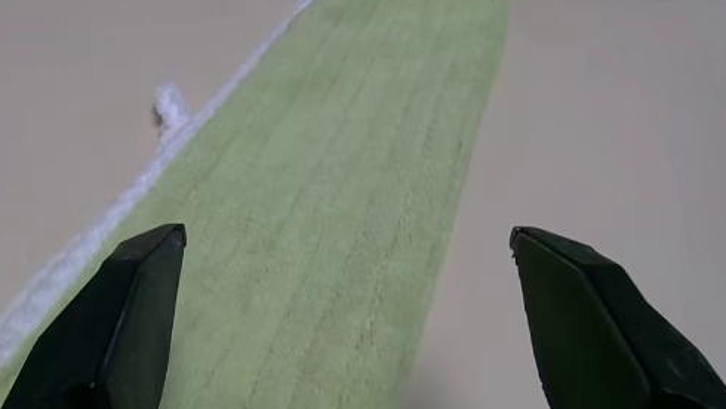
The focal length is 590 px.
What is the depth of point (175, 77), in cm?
25.5
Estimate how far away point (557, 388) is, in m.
0.097
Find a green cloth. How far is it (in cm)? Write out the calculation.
Position in the image: (314, 191)
Endpoints: (160, 179), (439, 265)
Apparent size = √((439 - 160)² + (265 - 179)²) = 292 px
Physical size ≈ 10.2 cm
Distance from the camera = focal length × physical size / apparent size = 590 × 10.2 / 292 = 20.6 cm
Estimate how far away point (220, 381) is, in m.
0.160
